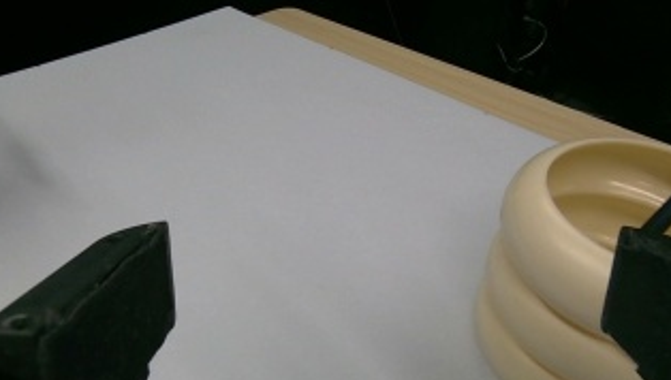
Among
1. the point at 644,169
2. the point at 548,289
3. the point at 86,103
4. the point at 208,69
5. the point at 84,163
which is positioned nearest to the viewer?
the point at 548,289

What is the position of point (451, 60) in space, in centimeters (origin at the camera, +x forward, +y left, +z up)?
(147.7, -36.9, 40.9)

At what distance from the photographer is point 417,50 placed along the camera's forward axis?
154.7 centimetres

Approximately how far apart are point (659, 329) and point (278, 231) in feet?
0.808

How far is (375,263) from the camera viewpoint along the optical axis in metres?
0.279

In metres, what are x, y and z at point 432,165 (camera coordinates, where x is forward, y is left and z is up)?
(0.352, -0.074, 0.018)

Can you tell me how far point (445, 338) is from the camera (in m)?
0.238

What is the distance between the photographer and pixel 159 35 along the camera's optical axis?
571mm

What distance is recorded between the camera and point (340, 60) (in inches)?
19.55

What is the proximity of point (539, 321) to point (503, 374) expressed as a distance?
0.157ft

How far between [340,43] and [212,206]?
336 mm

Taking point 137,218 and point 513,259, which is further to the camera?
point 137,218

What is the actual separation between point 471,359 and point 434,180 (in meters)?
0.142

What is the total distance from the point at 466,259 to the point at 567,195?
0.259 feet

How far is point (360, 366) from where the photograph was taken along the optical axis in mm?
228

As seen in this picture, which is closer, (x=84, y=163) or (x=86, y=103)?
(x=84, y=163)

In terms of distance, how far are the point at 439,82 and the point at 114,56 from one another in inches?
14.26

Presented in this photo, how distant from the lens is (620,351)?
0.521 feet

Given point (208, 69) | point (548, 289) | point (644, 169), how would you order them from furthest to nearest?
point (208, 69) > point (644, 169) > point (548, 289)

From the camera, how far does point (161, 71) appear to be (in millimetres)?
495

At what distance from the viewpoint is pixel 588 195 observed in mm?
218

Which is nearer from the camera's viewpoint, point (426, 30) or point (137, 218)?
point (137, 218)

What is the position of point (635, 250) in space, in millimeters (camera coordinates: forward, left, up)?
(80, -53, -11)
